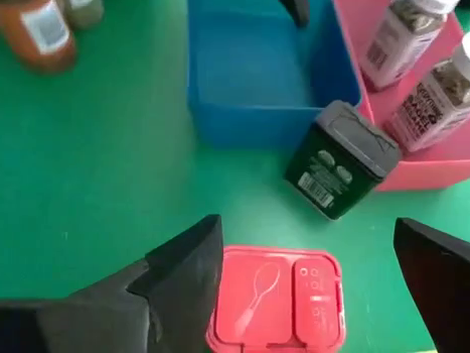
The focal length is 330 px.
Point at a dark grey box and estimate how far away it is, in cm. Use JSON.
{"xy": [341, 158], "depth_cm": 20.3}
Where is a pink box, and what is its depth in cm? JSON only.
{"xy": [275, 299], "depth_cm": 14.6}
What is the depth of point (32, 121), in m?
0.245
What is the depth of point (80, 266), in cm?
20.8
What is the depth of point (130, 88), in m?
0.277
